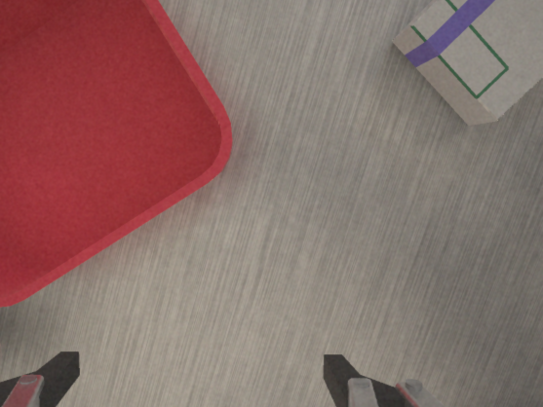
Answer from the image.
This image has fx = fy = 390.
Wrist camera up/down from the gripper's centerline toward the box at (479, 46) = Up.
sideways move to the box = Right by 0.14 m.
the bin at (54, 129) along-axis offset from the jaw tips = 0.12 m.
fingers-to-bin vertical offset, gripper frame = Up by 0.09 m.
